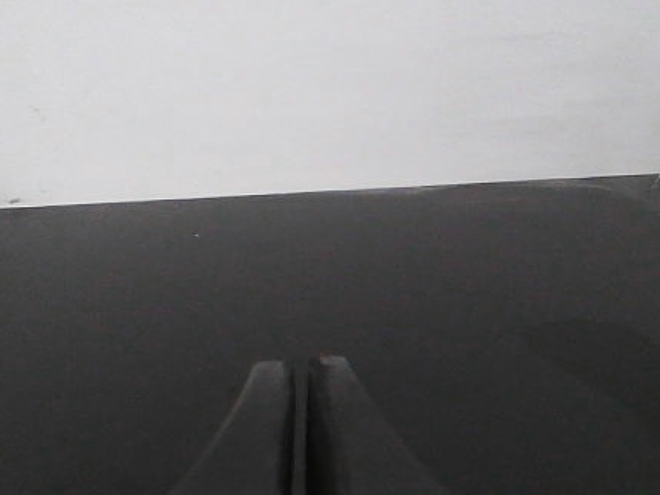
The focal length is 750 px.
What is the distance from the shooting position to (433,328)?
1.907 feet

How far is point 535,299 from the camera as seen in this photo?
625 millimetres

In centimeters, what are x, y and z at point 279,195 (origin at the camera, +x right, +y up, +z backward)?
(-5.9, 6.1, -88.9)

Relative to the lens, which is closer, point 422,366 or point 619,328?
point 422,366

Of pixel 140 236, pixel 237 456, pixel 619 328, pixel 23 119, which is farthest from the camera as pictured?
pixel 23 119

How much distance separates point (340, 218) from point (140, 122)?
0.259 metres

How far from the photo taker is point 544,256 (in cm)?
70.6

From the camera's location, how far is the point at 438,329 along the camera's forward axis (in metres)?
0.579

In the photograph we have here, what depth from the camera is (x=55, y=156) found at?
86.3cm

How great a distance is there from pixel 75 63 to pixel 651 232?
2.062 feet

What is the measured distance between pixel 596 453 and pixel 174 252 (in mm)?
434

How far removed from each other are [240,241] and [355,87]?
238mm

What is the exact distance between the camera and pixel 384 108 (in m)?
0.872

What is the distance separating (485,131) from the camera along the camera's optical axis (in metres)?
0.896

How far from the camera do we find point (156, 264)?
0.707 metres

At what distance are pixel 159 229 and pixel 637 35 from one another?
0.572 meters

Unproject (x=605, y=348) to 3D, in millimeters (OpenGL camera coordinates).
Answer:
(196, -71, -551)

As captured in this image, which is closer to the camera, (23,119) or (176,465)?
(176,465)

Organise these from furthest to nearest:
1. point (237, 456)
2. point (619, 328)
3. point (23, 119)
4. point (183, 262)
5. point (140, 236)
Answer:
1. point (23, 119)
2. point (140, 236)
3. point (183, 262)
4. point (619, 328)
5. point (237, 456)

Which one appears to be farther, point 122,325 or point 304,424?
point 122,325

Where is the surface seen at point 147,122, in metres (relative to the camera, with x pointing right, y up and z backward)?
(-0.210, 0.144, -0.855)

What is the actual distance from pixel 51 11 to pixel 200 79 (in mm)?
173

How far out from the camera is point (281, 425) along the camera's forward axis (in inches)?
3.85
